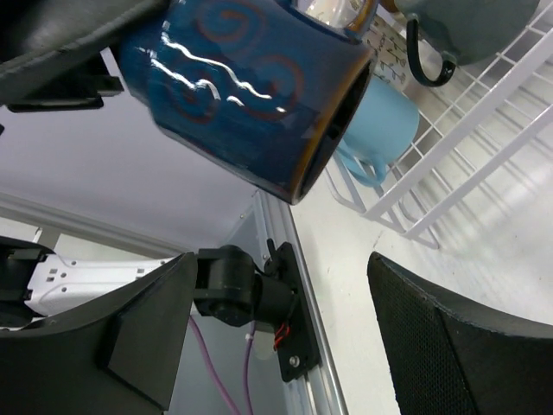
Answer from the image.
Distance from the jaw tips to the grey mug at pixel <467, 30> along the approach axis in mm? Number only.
221
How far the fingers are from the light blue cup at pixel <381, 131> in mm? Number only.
226
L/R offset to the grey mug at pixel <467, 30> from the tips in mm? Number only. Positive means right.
158
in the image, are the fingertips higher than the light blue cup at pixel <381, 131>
no
